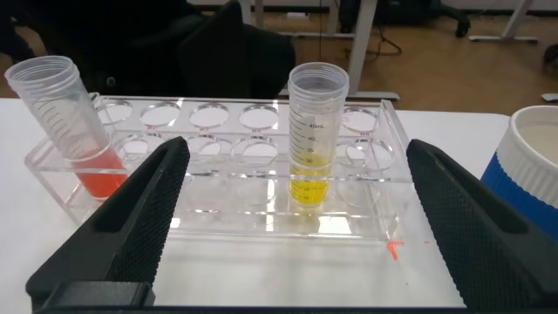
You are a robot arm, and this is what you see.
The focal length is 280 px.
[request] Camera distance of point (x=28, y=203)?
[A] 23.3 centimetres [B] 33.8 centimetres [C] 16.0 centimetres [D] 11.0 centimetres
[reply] [A] 23.3 centimetres
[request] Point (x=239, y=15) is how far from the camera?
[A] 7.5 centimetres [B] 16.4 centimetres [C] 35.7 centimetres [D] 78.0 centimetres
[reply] [D] 78.0 centimetres
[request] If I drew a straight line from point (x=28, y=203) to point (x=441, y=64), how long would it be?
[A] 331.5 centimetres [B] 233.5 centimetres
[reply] [B] 233.5 centimetres
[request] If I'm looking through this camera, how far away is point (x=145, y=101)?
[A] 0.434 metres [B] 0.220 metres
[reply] [B] 0.220 metres
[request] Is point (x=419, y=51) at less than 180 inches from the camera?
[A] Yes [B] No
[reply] [A] Yes
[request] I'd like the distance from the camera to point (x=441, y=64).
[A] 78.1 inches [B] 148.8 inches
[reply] [A] 78.1 inches
